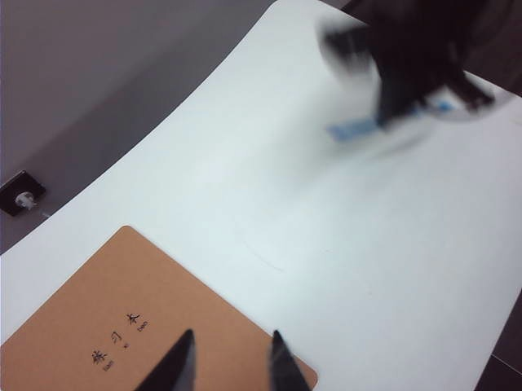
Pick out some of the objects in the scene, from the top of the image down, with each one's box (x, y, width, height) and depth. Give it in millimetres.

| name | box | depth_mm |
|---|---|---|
| black wall socket | [0, 171, 46, 45] | 786 |
| brown notebook | [2, 226, 269, 165] | 357 |

